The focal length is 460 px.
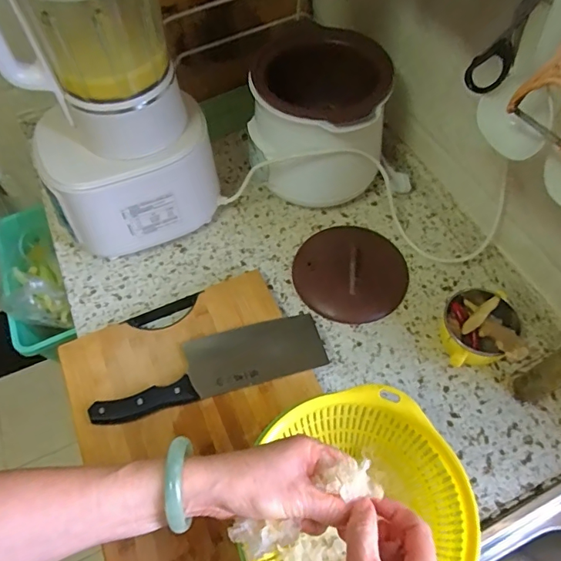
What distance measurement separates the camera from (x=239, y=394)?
1.902ft

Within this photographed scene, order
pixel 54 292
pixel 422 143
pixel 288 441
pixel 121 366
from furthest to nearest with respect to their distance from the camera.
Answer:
pixel 422 143 → pixel 54 292 → pixel 121 366 → pixel 288 441

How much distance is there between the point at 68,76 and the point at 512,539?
2.338ft

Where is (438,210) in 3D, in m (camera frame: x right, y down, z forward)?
(0.256, -0.113, 0.749)

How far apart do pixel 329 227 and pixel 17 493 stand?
1.826 feet

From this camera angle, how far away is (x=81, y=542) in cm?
32.5

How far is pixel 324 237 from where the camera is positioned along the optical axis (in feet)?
2.35

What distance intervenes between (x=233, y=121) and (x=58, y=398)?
3.581 feet

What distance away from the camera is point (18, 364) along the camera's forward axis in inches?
57.51

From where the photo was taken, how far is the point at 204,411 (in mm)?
573

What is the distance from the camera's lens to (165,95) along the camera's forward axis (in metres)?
0.57

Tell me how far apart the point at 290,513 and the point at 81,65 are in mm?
492

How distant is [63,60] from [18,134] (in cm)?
45.0

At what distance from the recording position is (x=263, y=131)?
26.73 inches

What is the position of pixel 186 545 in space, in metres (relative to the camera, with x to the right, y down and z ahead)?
(-0.101, 0.285, 0.496)

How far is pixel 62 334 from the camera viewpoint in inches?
28.17

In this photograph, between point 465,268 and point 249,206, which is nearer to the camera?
point 465,268

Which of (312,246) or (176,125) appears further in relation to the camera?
(312,246)

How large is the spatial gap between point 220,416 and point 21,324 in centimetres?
36.7

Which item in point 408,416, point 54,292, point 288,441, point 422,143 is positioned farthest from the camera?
point 422,143

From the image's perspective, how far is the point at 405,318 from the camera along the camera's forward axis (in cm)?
65.5

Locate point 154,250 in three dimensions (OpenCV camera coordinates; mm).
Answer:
(-197, -48, 723)

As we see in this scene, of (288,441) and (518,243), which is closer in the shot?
(288,441)
